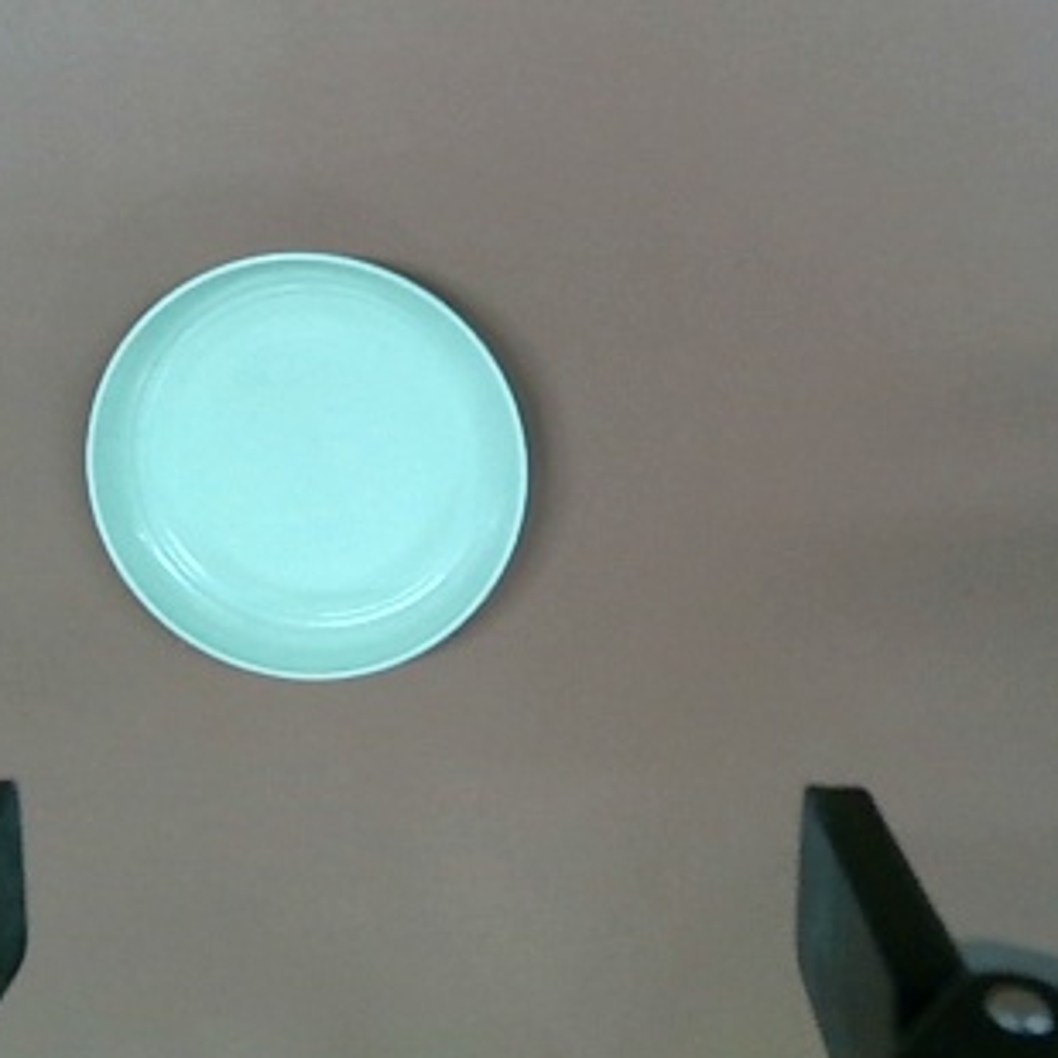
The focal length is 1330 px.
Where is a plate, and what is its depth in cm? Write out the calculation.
Pixel: (303, 439)
Edge pixels: (87, 465), (525, 465)
Size in pixels = 525 - 87 = 438 px
Real size ≈ 19.8 cm
Depth = focal length × real size / size in pixels = 1330 × 19.8 / 438 = 60.1 cm
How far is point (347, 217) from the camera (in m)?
0.60
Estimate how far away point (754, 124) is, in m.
0.58
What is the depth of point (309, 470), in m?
0.61
